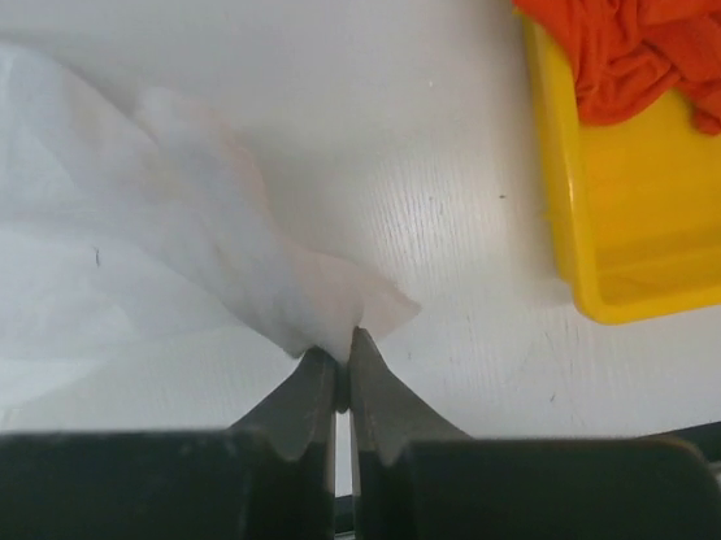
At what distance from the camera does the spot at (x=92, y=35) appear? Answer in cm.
30.8 centimetres.
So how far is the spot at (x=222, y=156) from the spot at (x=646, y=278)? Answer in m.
0.272 metres.
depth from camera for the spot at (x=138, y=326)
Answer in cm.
32.5 centimetres.
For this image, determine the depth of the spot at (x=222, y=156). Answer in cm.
31.8 centimetres.
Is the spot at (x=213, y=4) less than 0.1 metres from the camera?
No.
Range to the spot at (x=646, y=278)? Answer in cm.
31.2 centimetres.
